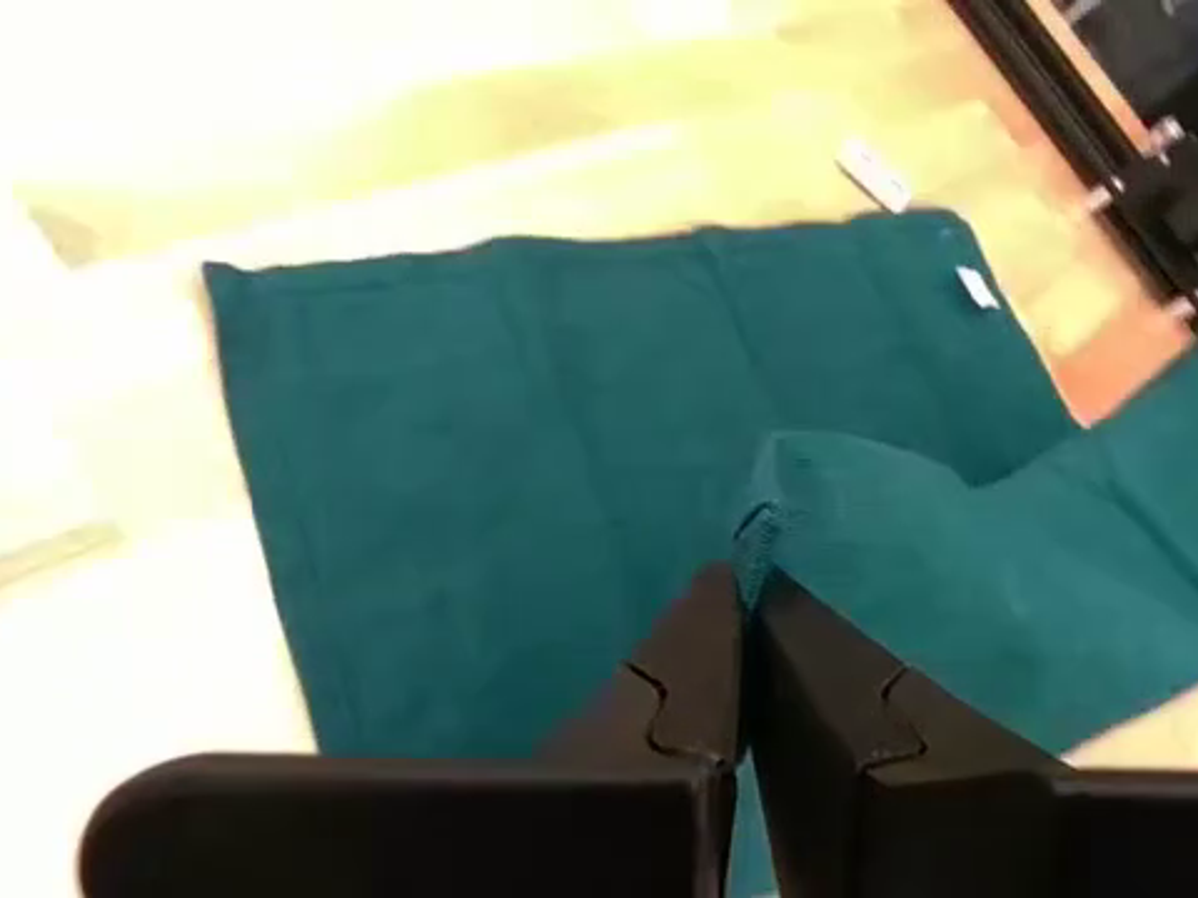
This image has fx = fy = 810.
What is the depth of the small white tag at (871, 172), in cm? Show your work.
Real span ≈ 5.4 cm
Edge pixels: (843, 144), (905, 206)
Apparent span = √((905 - 843)² + (206 - 144)²) = 88 px
Depth = focal length · real span / apparent span = 810 · 5.4 / 88 = 49.7 cm
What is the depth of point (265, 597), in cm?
25.2
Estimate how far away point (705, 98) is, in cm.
45.4
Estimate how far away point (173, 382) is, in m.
0.264
